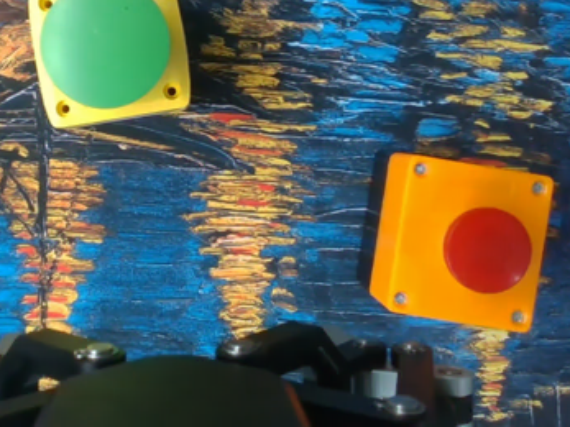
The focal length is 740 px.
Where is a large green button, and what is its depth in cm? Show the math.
Location: (104, 35)
Endpoints: (44, 64), (167, 23)
Size in the image = sqrt((167 - 44)^2 + (64 - 23)^2) = 130 px
Real size: about 5.9 cm
Depth = focal length * real size / size in the image = 740 * 5.9 / 130 = 33.6 cm
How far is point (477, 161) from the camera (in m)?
0.428
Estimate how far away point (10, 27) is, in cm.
42.4
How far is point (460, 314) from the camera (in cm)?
36.4
